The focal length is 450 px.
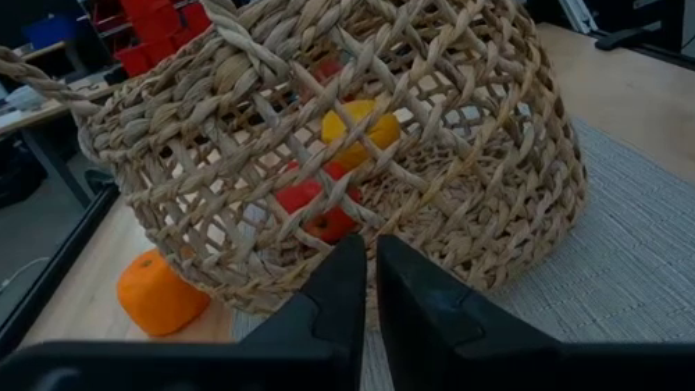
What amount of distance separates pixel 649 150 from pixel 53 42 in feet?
13.562

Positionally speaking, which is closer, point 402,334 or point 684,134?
point 402,334

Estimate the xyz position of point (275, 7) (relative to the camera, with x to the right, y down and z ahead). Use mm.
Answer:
(-30, -78, 183)

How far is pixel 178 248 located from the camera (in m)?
0.209

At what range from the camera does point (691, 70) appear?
0.465m

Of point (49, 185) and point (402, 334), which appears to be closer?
point (402, 334)

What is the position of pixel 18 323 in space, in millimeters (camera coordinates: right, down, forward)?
(-344, 134, 461)

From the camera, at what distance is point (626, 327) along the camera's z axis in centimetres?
25.2

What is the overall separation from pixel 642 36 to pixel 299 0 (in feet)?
1.848

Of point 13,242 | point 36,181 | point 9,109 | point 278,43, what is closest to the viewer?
point 278,43

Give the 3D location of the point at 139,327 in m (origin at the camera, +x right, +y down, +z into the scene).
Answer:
(-0.185, 0.117, 0.396)

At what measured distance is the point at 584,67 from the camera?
550 mm

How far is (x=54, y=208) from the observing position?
3.221 m

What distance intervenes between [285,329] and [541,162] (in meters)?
0.188

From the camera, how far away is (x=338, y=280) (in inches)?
3.14

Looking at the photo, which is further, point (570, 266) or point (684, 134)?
point (684, 134)

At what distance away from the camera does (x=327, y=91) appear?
17.0 cm

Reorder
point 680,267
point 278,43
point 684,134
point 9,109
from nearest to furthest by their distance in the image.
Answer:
point 278,43 < point 680,267 < point 684,134 < point 9,109

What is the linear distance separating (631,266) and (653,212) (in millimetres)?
58

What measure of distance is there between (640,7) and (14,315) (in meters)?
0.985

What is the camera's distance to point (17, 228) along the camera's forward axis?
10.204ft

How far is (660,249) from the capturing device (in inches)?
11.40

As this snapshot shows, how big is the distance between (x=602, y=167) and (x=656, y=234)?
90mm
